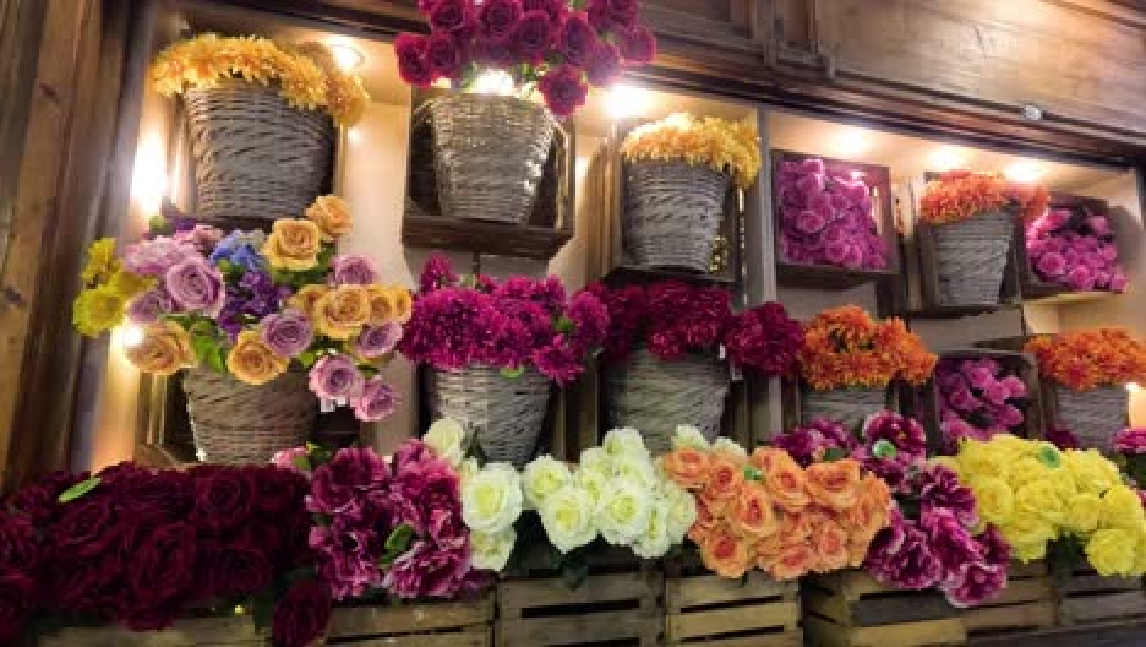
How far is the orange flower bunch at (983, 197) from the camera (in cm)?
160.4
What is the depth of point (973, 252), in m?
1.625
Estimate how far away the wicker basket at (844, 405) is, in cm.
141.3
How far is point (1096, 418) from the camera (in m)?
1.649
